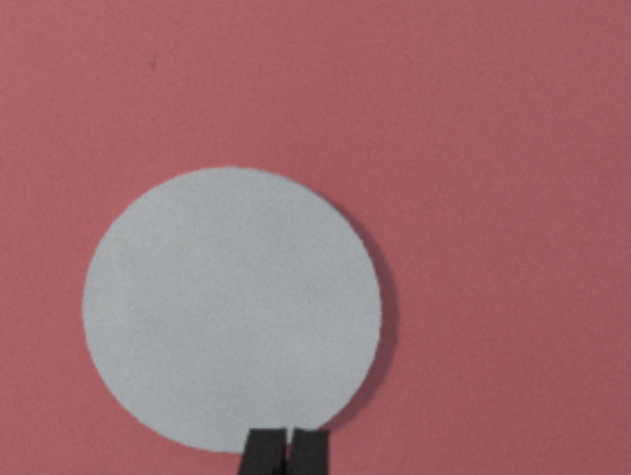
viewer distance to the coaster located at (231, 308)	24.2 cm
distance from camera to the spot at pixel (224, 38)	22.7 cm
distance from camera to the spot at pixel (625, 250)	24.0 cm
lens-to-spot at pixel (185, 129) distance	23.3 cm
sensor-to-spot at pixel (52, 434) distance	25.6 cm
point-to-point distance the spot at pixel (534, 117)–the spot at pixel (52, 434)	17.0 cm
